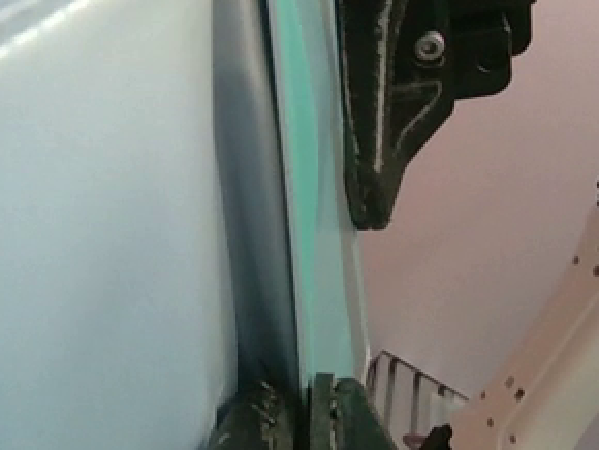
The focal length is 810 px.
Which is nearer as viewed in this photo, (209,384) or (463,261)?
(209,384)

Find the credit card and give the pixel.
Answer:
(306, 120)

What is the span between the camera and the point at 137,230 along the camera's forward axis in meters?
0.079

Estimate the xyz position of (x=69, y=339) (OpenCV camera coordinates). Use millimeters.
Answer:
(-20, 10, 72)

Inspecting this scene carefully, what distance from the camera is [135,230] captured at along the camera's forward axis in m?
0.079

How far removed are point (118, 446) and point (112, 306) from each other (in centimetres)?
1.3

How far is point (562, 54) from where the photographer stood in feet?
2.410

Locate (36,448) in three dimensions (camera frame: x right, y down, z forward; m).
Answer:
(-0.022, 0.018, 0.069)

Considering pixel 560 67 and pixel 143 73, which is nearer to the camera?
pixel 143 73

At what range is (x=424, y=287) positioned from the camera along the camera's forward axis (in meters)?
0.853

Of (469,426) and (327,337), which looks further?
(469,426)

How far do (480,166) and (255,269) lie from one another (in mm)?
723

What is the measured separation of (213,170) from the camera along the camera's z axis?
9.1 cm

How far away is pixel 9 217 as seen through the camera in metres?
0.065

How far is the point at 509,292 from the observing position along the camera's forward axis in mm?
840

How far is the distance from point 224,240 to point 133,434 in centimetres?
2.4

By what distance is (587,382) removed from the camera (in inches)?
18.54
